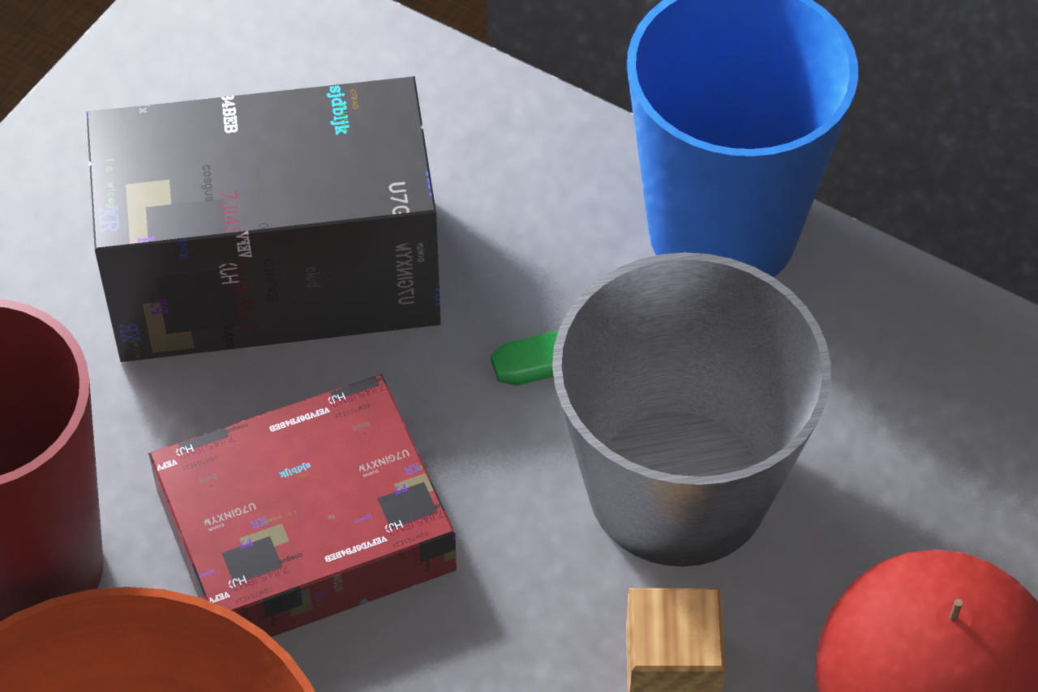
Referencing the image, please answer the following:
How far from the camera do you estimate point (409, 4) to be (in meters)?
2.278

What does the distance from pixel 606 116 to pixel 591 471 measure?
0.202m

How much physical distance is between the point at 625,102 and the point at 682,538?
1.949ft

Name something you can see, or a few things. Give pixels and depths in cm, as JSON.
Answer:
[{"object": "block", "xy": [675, 640], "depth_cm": 82.3}, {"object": "cup", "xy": [688, 400], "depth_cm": 90.0}]

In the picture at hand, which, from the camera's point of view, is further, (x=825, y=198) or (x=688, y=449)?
(x=825, y=198)

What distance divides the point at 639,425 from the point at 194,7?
26.8 cm

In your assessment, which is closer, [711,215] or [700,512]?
[700,512]

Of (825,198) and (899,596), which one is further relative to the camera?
(825,198)

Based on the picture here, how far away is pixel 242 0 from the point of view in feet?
3.348

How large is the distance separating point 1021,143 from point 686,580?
463 mm

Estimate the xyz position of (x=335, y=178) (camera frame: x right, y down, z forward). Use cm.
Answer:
(-6.4, -5.9, 88.0)

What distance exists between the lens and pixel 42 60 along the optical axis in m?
2.239

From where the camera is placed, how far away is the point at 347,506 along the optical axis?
2.805 feet

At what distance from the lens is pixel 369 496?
85.7 cm

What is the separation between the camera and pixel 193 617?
0.820 meters

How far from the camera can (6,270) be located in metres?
0.944

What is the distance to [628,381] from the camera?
2.905 ft

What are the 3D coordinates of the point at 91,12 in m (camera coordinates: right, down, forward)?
(-0.387, -0.302, 2.271)
